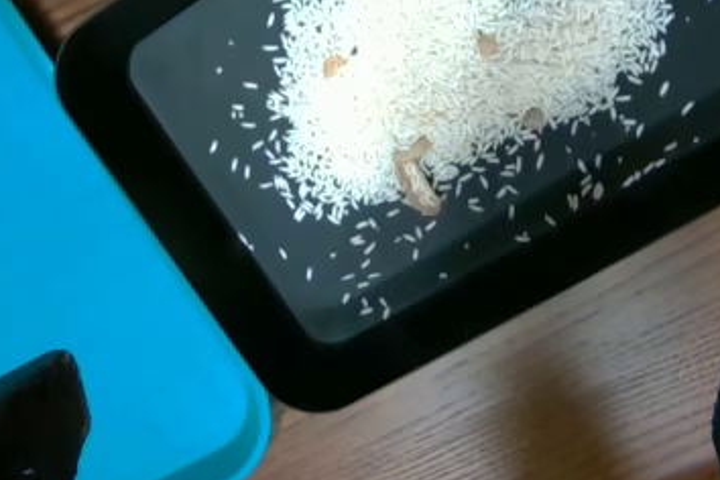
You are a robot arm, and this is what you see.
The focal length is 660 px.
In this image, how far are the gripper's fingertips from the black tray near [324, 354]? [inches] Answer: 9.0
